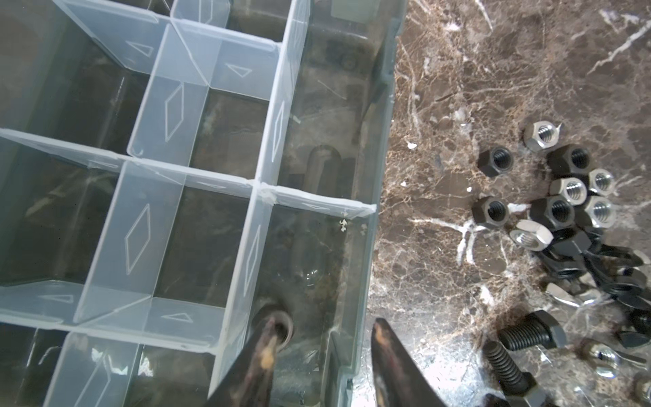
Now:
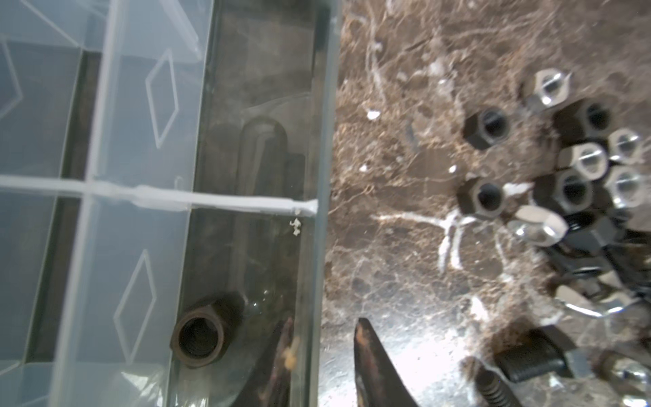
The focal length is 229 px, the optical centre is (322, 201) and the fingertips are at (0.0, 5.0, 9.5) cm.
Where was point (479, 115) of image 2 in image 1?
[490, 151]
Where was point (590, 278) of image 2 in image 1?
[573, 280]
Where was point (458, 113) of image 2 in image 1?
[474, 148]
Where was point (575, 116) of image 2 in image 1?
[563, 157]
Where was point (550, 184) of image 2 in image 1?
[543, 205]
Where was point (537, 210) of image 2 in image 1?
[532, 223]
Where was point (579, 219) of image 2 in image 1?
[564, 233]
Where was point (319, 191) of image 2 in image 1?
[374, 197]
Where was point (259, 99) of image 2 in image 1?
[331, 130]
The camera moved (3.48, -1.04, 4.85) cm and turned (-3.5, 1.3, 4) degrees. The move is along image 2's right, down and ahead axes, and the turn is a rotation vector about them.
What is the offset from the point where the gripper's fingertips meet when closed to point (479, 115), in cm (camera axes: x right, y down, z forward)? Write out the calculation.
Match in image 1: (490, 151)
Lens distortion: small, but non-square pixels can throw off triangulation
Depth by eye ≈ 13.1 cm
Right of the camera ≈ 9.0 cm
Down from the camera ≈ -4.6 cm
Offset = (right, down, depth) − fingertips = (9.0, -4.6, 13.1) − (0.0, 5.0, 9.5) = (9.0, -9.6, 3.6) cm
Between the fingers? no
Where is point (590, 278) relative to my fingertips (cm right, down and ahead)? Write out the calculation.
Match in image 1: (573, 280)
Lens distortion: small
With the camera's turn undone = (573, 280) rotated by (3.5, -1.3, -4) degrees = (562, 246)
Shift in y = 246 − 278 = -32 px
Pixels from centre = 246 − 201 = 45 px
Depth = (focal length × move down − pixels from centre × move ahead) ÷ shift = (229 × (-1.04) − 45 × 4.85) ÷ (-32) = (-238.16 − 218.25) ÷ (-32) = -456.41 ÷ (-32) = 14.3 cm
Right of the camera ≈ 16.8 cm
Down from the camera ≈ 4.5 cm
Offset = (right, down, depth) − fingertips = (16.8, 4.5, 14.3) − (0.0, 5.0, 9.5) = (16.8, -0.5, 4.8) cm
Between the fingers? no
